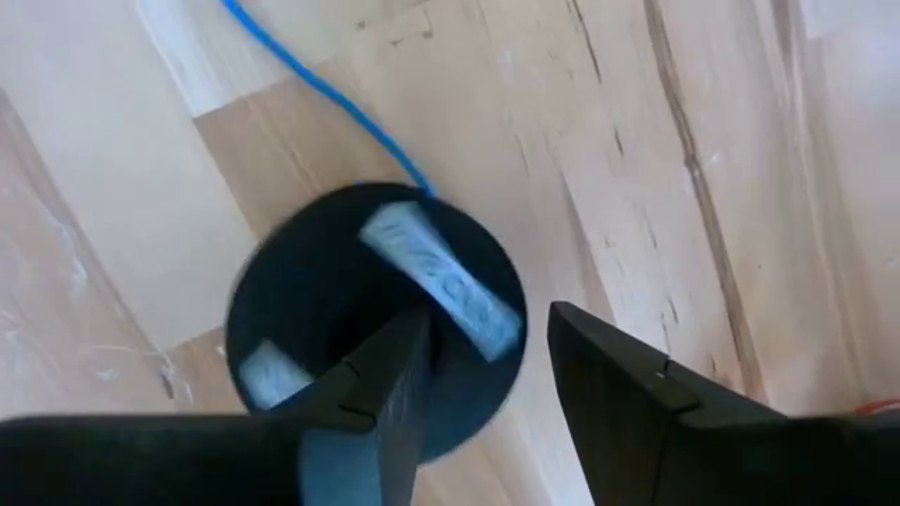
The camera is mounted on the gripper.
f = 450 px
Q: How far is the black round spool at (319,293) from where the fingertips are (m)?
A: 0.042 m
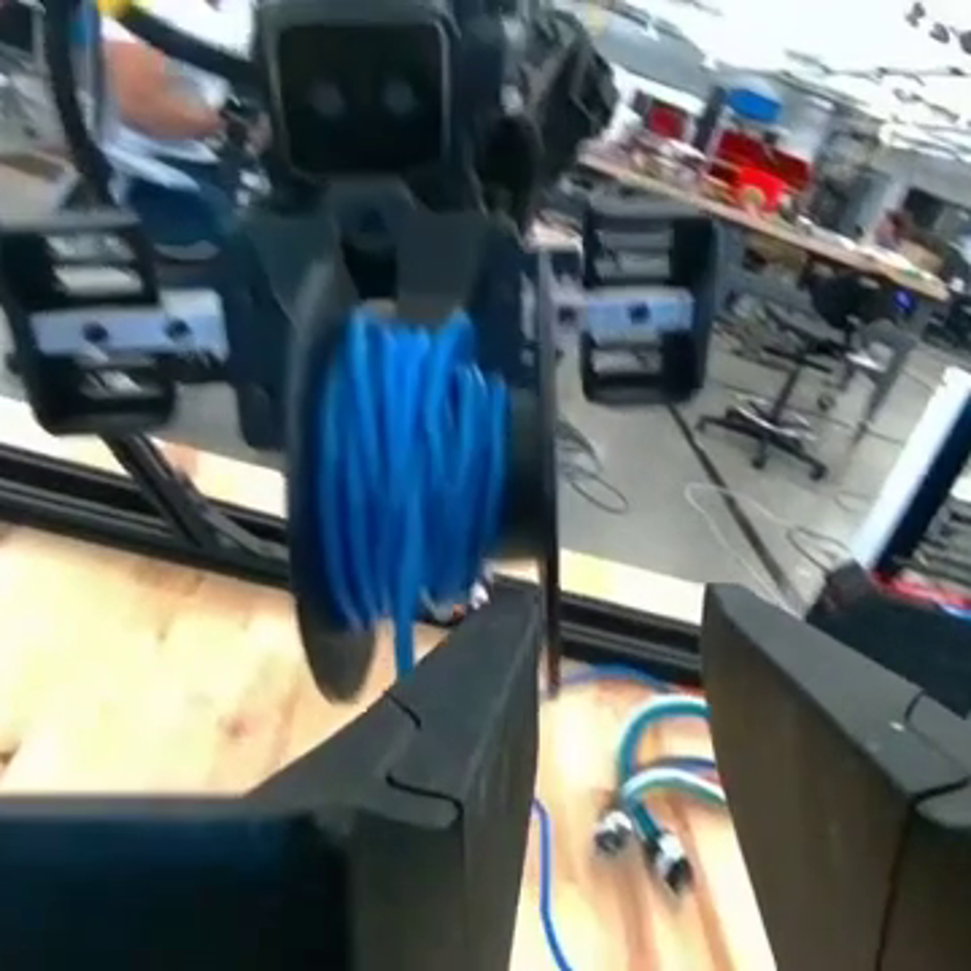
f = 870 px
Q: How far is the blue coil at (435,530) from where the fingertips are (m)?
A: 0.053 m
